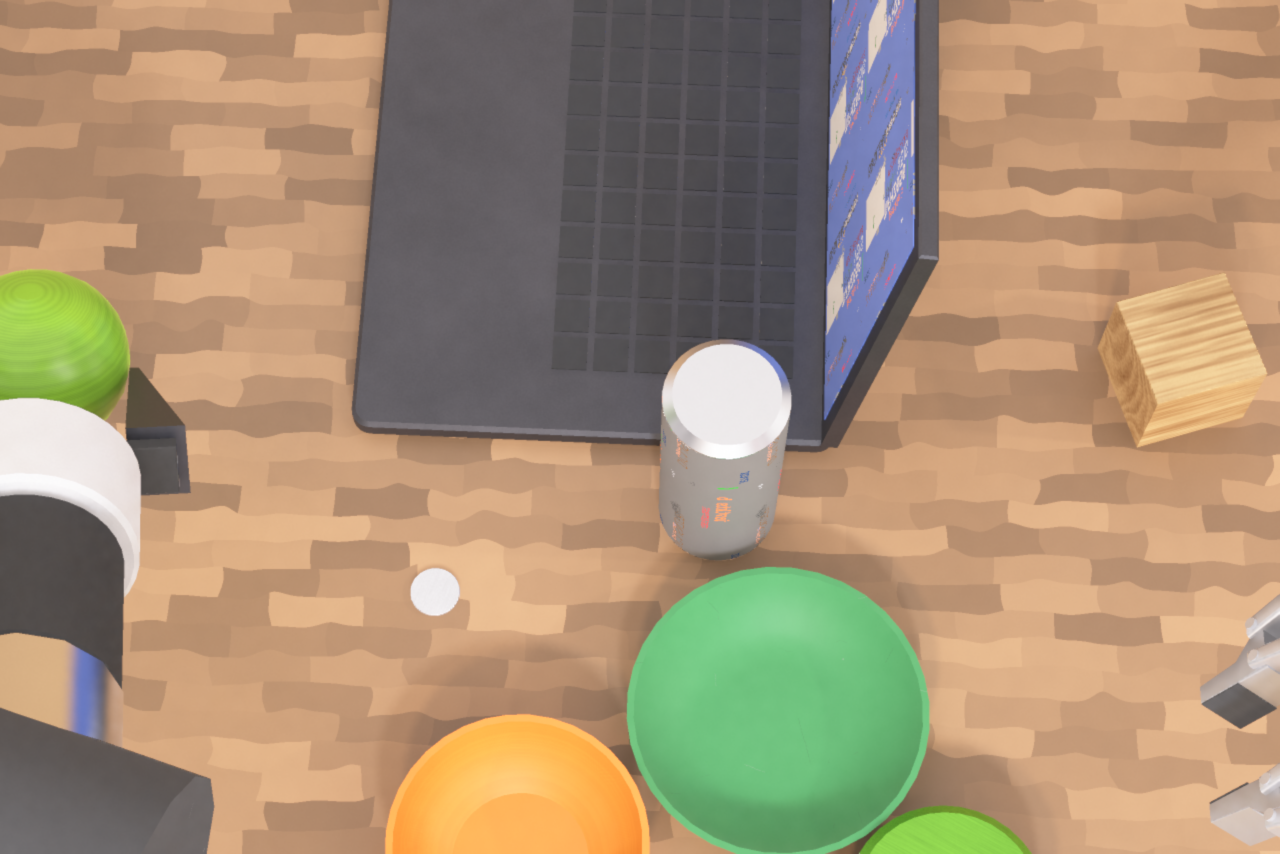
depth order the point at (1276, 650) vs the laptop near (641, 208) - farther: the laptop near (641, 208)
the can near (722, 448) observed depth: 106.9 cm
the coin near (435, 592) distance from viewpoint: 118.3 cm
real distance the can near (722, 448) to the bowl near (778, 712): 15.1 cm
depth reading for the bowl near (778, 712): 116.1 cm
